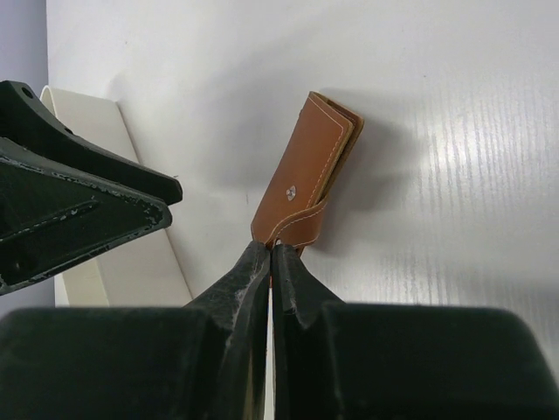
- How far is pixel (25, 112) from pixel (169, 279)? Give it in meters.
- Approximately 0.187 m.
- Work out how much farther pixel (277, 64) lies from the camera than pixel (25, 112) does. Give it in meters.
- Approximately 0.059 m.
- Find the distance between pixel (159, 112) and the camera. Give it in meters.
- Approximately 0.378 m.
